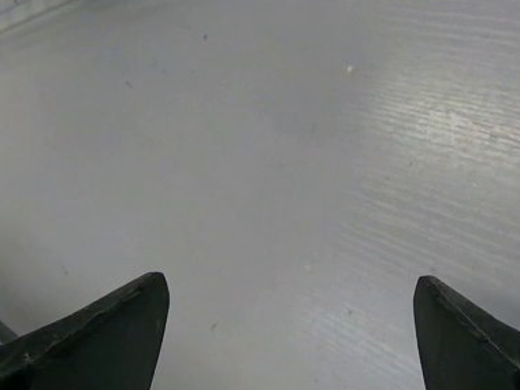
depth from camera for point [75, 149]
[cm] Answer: 43.2 cm, roughly.
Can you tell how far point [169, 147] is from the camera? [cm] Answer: It's roughly 36.4 cm from the lens.
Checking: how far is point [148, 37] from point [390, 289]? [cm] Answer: I get 23.8 cm.
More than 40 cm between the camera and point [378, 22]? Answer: nope
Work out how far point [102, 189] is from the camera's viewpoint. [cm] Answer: Around 41.0 cm.
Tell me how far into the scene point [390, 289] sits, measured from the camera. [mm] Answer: 261 mm or so.
